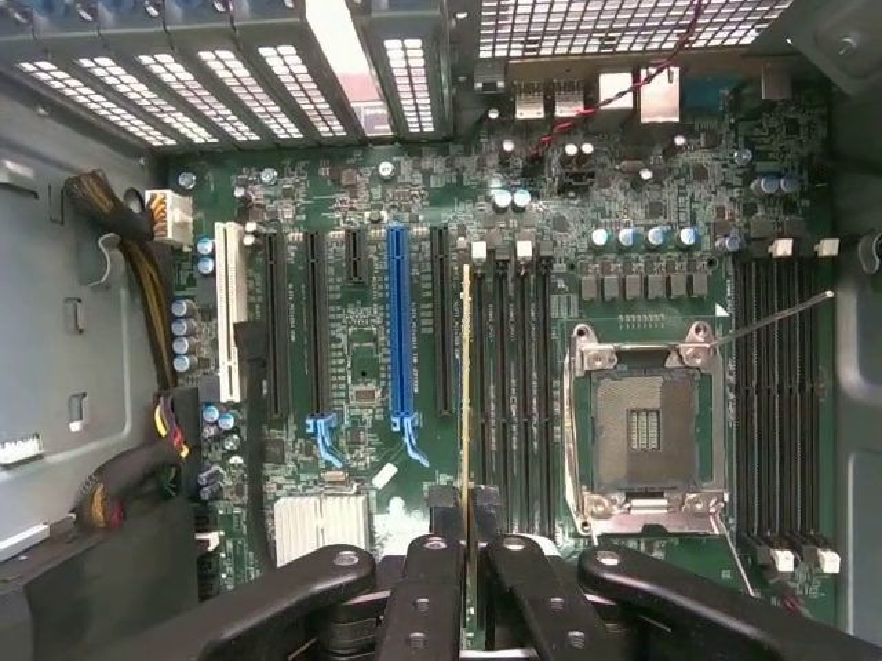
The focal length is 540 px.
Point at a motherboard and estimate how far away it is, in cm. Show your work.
Position in the image: (608, 255)
Edge pixels: (178, 356), (831, 350)
Size in pixels = √((831 - 178)² + (356 - 350)²) = 653 px
Actual size ≈ 31.8 cm
Depth = focal length × actual size / size in pixels = 540 × 31.8 / 653 = 26.3 cm
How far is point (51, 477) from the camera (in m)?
0.20
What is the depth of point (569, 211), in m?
0.26
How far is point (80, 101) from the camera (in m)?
0.20
